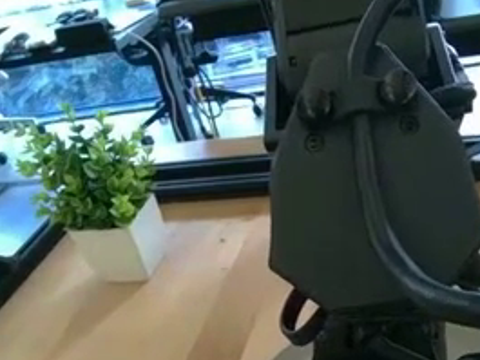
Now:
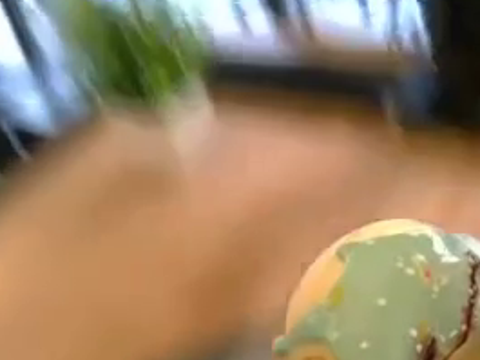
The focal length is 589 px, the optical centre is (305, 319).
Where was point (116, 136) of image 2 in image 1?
[87, 255]
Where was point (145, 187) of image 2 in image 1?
[120, 292]
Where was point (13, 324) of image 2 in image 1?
out of view
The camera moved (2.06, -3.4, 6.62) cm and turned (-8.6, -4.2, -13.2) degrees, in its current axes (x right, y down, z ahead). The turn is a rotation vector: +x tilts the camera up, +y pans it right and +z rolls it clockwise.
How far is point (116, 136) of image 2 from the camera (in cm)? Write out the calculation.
Same point in image 1: (87, 255)
Lens distortion: small
Without the rotation = (87, 255) rotated by (8.6, 4.2, 13.2) degrees = (159, 122)
Disparity in x = 159 - 116 = 43 px
Pixels from centre = 159 - 305 = -146 px
Depth = (focal length * move right - pixels from centre * move ahead) / disparity = (589 * 2.06 - (-146) * 6.62) / 43 = (1213.34 - (-966.52)) / 43 = 2179.86 / 43 = 50.7 cm
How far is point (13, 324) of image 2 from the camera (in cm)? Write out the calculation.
Same point in image 1: out of view, so can't triangulate
Estimated depth ~ 41.6 cm
